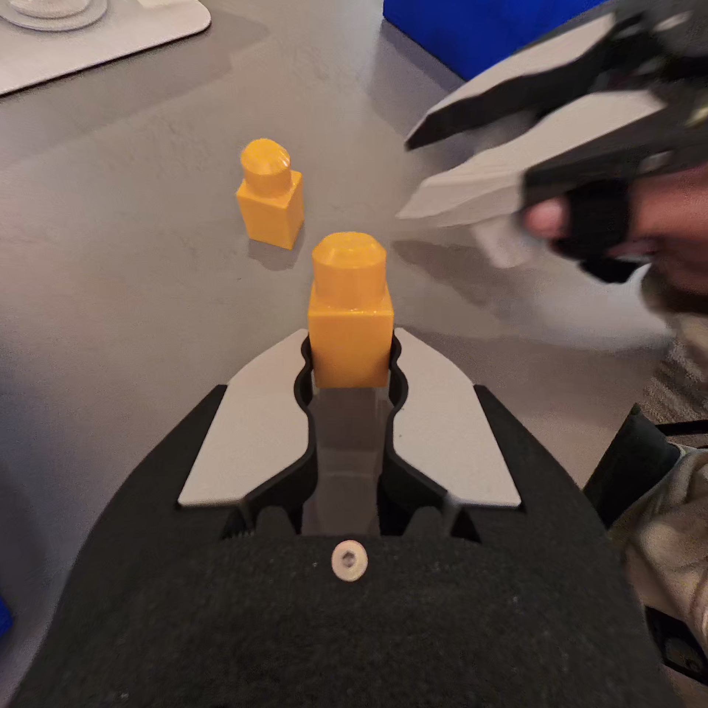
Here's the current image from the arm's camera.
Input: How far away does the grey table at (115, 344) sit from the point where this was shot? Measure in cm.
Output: Estimated at 17.5 cm.
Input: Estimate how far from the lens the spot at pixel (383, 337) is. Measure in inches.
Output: The spot at pixel (383, 337) sits about 4.3 in away.
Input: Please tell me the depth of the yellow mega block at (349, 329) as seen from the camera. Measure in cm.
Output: About 10.8 cm.
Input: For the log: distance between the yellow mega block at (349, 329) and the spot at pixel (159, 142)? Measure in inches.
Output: They're about 9.8 in apart.
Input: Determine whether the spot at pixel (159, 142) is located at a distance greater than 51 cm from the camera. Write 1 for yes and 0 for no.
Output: 0
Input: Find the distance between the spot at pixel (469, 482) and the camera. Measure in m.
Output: Somewhere near 0.065 m.
